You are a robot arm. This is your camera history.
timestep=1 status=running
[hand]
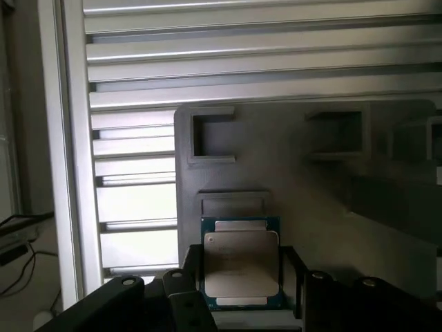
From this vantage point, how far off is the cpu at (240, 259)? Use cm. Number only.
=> 13.9
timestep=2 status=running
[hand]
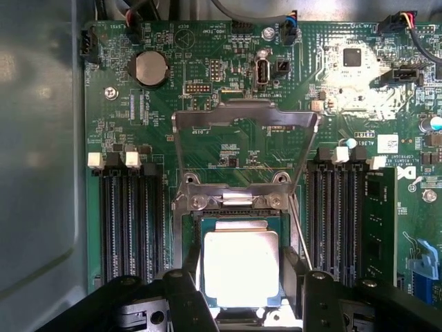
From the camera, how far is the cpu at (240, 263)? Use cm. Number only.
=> 14.1
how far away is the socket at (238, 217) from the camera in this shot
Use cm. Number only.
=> 15.8
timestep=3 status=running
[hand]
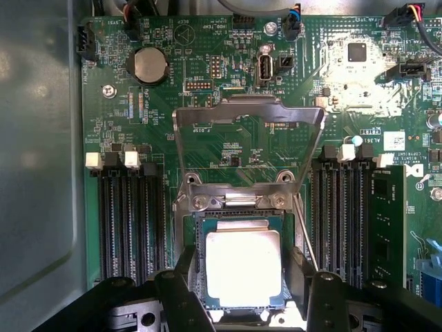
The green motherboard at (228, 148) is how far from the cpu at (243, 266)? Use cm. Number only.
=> 6.8
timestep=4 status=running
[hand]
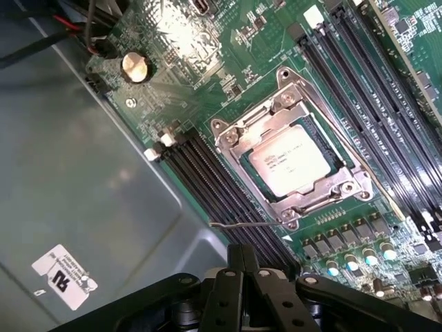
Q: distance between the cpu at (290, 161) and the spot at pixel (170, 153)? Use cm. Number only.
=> 8.6
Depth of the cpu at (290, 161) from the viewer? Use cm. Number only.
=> 17.8
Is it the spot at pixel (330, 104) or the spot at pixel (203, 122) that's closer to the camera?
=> spot at pixel (330, 104)
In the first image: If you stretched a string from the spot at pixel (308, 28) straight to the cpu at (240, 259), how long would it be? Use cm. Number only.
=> 19.3
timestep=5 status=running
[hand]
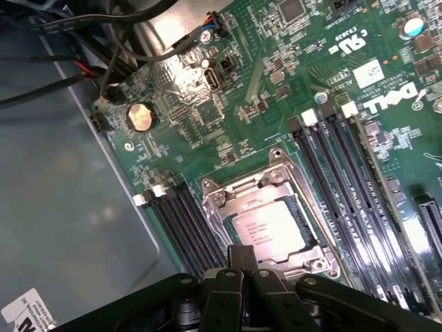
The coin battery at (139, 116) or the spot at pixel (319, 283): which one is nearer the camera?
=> spot at pixel (319, 283)
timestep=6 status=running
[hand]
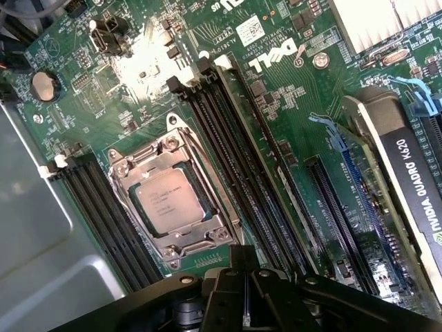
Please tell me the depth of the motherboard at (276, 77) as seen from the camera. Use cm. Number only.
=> 15.2
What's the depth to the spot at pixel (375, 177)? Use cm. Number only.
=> 8.5
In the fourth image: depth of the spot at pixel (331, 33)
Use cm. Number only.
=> 14.4
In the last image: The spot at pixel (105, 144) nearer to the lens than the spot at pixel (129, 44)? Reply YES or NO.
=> NO
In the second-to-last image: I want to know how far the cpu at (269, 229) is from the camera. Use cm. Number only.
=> 19.0
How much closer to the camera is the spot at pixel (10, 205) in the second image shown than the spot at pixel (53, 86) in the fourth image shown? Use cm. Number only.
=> 7.5
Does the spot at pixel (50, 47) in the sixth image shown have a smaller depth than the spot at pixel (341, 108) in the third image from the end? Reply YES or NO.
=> NO
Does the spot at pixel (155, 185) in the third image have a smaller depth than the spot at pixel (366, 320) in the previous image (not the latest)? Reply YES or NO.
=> NO
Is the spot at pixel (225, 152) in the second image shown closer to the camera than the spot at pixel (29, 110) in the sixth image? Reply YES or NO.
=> YES
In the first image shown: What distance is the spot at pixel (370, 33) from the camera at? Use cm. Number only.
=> 22.1
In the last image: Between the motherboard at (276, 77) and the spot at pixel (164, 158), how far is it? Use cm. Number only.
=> 8.5
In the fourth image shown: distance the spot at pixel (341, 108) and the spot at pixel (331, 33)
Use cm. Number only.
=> 4.2
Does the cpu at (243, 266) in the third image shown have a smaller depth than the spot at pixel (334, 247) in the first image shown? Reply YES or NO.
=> YES
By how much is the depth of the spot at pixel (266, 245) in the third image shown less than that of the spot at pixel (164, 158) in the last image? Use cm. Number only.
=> 2.4
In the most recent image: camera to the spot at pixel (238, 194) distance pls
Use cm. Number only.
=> 17.3
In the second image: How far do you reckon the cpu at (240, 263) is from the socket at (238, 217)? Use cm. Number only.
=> 2.7
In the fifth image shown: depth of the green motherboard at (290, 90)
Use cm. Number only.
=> 16.8
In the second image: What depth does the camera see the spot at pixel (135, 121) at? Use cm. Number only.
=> 16.4
